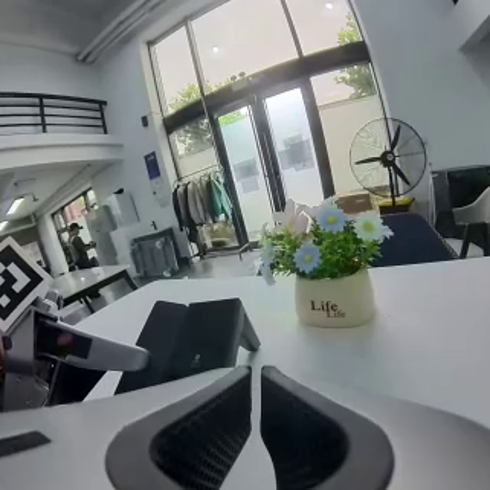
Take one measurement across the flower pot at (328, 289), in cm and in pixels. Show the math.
Actual size ≈ 11.5 cm
Edges: (295, 304), (373, 295)
Apparent size = √((373 − 295)² + (304 − 295)²) = 79 px
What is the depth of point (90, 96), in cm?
341.6
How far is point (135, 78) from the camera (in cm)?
329.0
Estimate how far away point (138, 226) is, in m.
4.18
